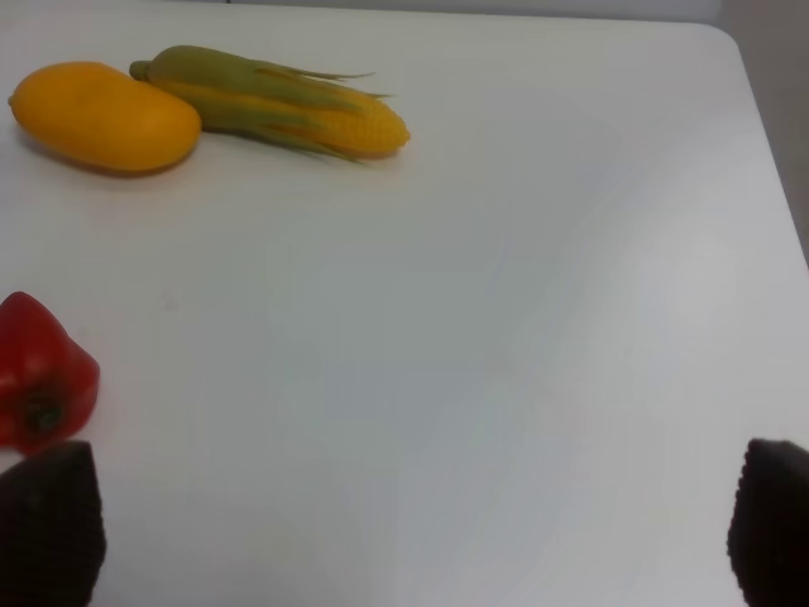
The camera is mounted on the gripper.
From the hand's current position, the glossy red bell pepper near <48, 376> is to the left.
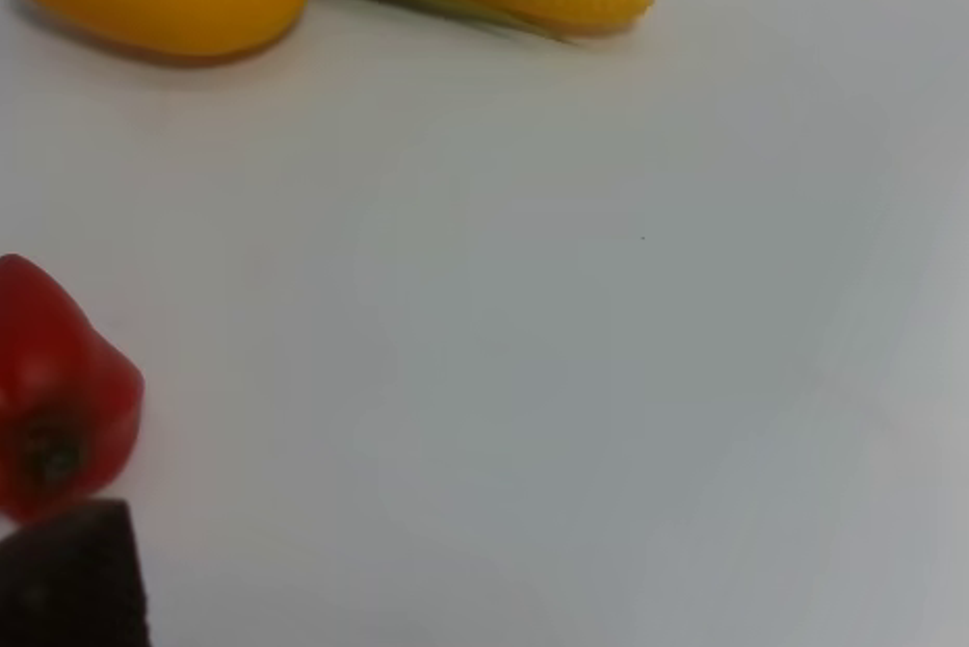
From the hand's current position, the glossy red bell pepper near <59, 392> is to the left.
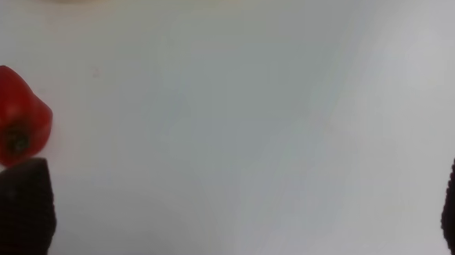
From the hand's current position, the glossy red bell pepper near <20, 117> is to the left.
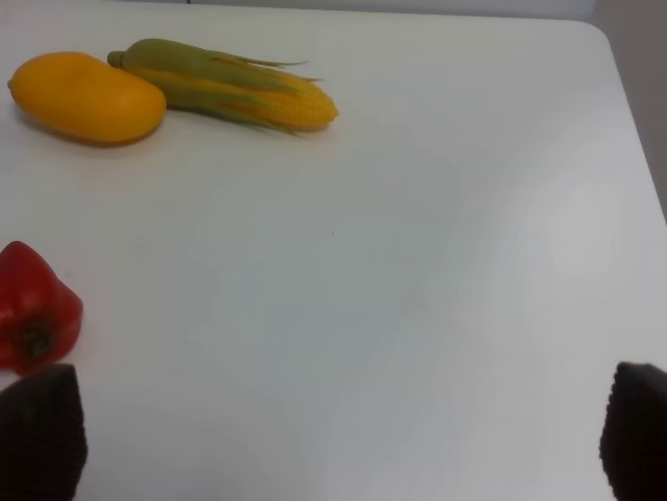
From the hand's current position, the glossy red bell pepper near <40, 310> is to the left.
